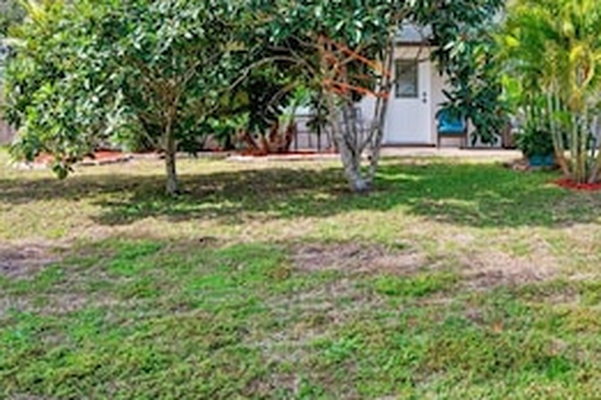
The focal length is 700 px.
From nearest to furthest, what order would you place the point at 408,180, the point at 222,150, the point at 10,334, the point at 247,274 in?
the point at 10,334
the point at 247,274
the point at 408,180
the point at 222,150

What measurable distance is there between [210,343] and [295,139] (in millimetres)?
11031

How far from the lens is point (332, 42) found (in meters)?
8.32

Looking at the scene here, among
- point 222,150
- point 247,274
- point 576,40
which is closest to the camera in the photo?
point 247,274

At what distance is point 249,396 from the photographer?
3314 mm

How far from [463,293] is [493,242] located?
1566 mm

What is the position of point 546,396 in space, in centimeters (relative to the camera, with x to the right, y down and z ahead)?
(108, 86, 306)

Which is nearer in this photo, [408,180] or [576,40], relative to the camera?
[576,40]

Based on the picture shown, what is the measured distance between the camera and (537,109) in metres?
9.17

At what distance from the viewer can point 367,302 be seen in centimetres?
452

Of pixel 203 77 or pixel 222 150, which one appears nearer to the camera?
pixel 203 77

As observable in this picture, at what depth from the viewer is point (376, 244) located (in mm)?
6088

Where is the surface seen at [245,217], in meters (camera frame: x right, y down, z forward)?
(-0.53, 0.15, 7.68)

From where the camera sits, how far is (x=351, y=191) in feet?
29.7

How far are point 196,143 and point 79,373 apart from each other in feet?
24.4

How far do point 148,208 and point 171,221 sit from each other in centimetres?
103

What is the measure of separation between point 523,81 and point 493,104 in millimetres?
1338

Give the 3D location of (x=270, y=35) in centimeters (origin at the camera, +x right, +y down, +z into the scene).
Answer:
(-30, -178, 759)

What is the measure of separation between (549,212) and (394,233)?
1.90 m

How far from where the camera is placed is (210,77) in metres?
8.37

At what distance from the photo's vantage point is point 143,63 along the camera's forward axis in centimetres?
797

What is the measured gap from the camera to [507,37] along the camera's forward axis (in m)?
8.52

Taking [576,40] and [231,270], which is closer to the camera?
[231,270]
